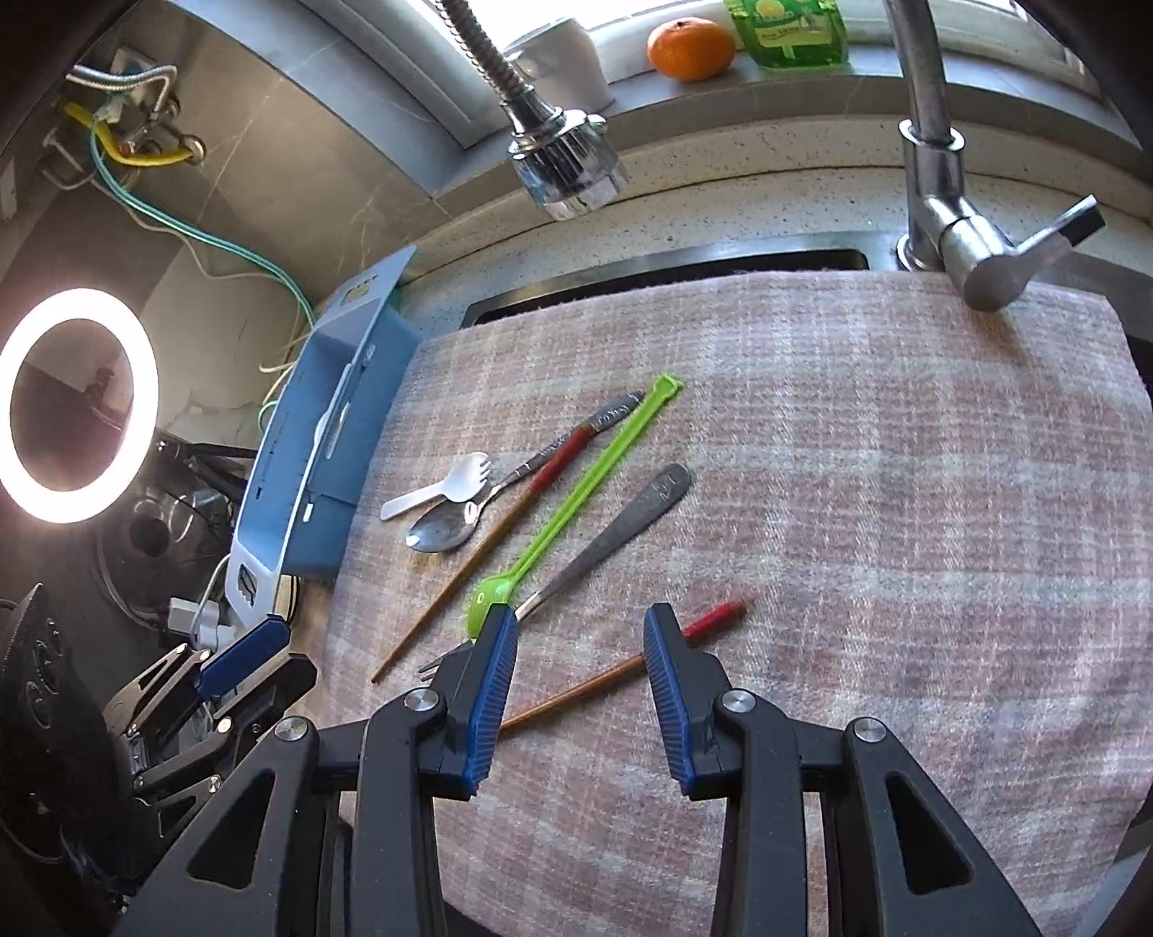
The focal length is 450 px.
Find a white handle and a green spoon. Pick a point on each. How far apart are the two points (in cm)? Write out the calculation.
White handle: pixel (398, 505), depth ≈ 30.1 cm
Green spoon: pixel (494, 590), depth ≈ 22.9 cm
Difference across the image ≈ 9.6 cm
Depth difference = 30.1 − 22.9 = 7.2 cm
Distance = √(difference across the image² + depth difference²) = √(9.6² + 7.2²) = 12.0 cm
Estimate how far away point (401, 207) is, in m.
0.397
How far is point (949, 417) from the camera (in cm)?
13.9
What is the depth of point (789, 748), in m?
0.062
